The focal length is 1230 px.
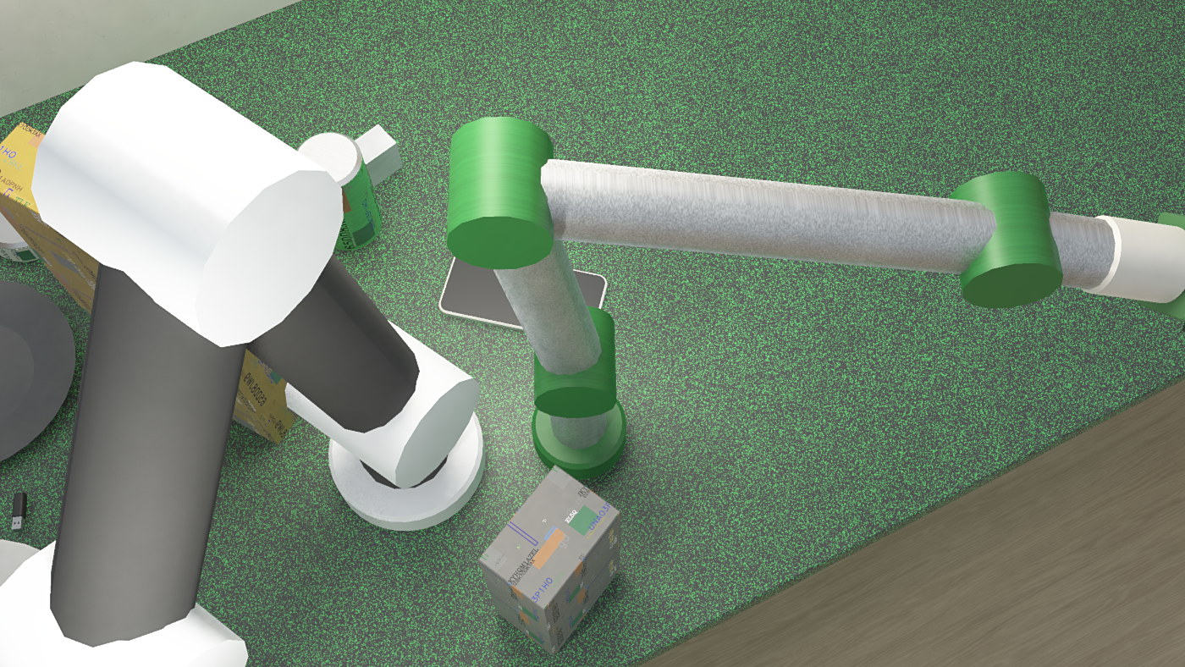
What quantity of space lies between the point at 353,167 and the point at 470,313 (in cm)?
18.2

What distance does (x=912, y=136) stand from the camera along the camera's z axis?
51.70 inches

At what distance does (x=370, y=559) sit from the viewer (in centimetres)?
112.0

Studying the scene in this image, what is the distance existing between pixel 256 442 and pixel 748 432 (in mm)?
468

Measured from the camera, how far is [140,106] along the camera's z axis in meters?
0.625

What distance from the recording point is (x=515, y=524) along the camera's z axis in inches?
37.50

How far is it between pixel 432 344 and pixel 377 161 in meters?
0.205

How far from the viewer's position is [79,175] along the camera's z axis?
61.9cm

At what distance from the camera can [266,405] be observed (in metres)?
1.108

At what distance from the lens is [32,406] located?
1180 millimetres

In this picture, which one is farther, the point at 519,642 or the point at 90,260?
the point at 519,642

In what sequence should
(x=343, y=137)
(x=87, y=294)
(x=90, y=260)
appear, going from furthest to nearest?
(x=343, y=137) > (x=87, y=294) > (x=90, y=260)

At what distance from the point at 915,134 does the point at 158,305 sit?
907mm

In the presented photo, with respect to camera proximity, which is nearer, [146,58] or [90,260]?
[90,260]

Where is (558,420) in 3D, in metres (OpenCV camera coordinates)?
(-0.030, 0.076, 1.080)

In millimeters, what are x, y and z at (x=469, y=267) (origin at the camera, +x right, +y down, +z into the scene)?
(-124, -66, 1242)

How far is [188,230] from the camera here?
0.600 meters
